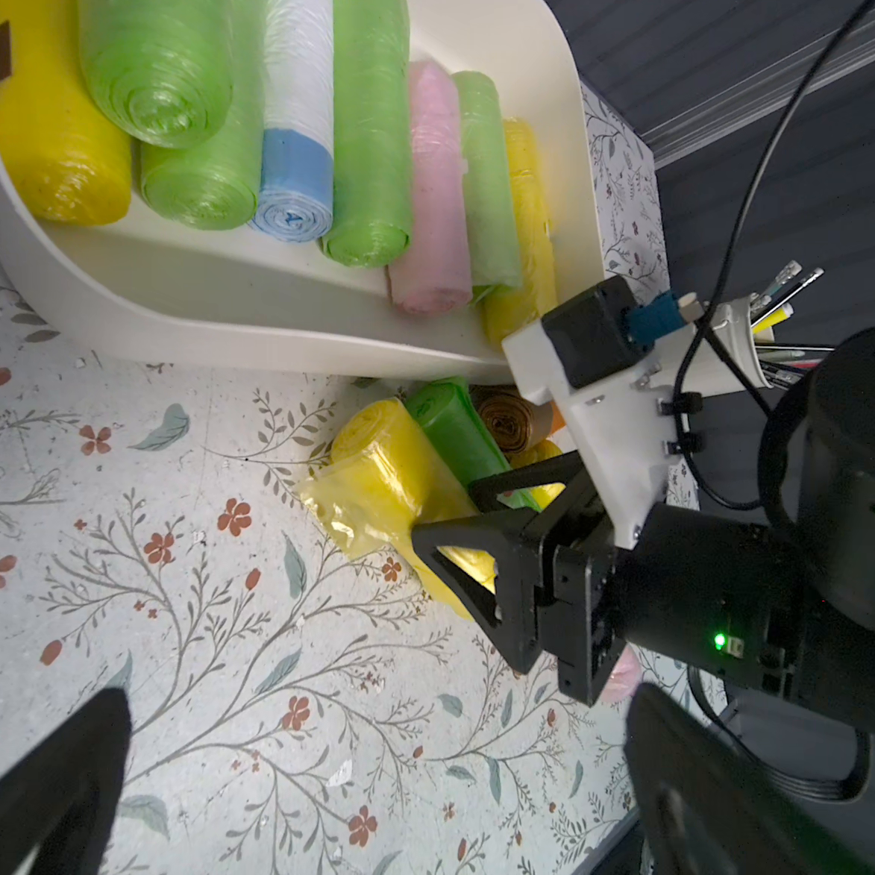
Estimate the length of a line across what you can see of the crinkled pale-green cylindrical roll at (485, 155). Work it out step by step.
Actual span ≈ 14.0 cm
Edge pixels: (477, 72), (498, 287)
Span in the image = √((498 − 477)² + (287 − 72)²) = 216 px
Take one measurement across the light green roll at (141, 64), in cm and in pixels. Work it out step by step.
Actual span ≈ 4.7 cm
Edge pixels: (81, 64), (231, 64)
Span in the image = 231 − 81 = 150 px
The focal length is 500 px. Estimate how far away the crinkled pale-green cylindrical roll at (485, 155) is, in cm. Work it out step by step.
Distance = focal length × actual span ÷ span in the image = 500 × 14.0 ÷ 216 = 32.4 cm
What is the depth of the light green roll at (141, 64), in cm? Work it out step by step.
Distance = focal length × actual span ÷ span in the image = 500 × 4.7 ÷ 150 = 15.7 cm
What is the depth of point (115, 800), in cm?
9.0
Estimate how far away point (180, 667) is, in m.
0.21
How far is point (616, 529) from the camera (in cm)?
18.6
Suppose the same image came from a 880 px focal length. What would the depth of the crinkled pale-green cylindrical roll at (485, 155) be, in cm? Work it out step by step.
Distance = focal length × actual span ÷ span in the image = 880 × 14.0 ÷ 216 = 57.0 cm
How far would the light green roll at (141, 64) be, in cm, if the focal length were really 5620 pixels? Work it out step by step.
Distance = focal length × actual span ÷ span in the image = 5620 × 4.7 ÷ 150 = 176.1 cm
